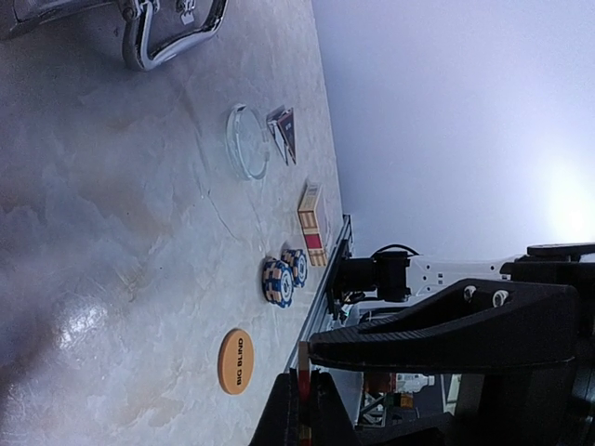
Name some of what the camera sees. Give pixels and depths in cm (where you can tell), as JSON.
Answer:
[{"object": "clear disc", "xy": [248, 141]}, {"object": "metal rail", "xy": [322, 288], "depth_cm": 49.2}, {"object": "red card deck", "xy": [313, 224], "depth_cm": 39.6}, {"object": "orange disc", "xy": [237, 360], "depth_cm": 21.8}]

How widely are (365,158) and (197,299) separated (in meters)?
0.60

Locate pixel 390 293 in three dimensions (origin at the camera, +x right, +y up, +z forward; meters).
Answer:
(0.157, -0.120, 0.543)

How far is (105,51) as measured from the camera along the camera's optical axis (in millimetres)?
117

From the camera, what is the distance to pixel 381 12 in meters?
0.59

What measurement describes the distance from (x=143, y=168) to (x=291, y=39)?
35.1 cm

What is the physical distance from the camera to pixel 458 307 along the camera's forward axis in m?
0.11

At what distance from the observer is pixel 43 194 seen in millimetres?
93

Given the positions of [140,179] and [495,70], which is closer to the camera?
[140,179]

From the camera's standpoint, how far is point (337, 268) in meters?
0.56

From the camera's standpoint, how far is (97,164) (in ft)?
0.39

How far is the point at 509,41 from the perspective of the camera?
1.758ft

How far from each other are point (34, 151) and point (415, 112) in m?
0.70

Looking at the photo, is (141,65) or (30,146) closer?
(30,146)

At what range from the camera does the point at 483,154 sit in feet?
2.10

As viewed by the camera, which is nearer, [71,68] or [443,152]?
[71,68]

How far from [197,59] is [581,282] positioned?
233mm

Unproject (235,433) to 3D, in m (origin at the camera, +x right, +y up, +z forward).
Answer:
(-0.047, -0.157, 0.208)
